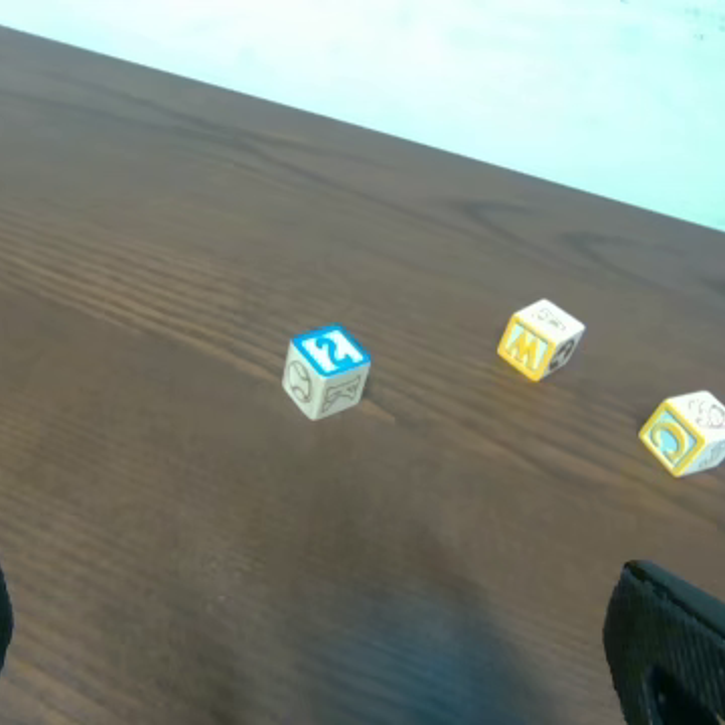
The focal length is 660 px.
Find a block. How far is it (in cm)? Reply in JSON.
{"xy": [693, 431], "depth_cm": 31.4}
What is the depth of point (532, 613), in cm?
26.0
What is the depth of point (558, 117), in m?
0.569
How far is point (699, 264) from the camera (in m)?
0.502
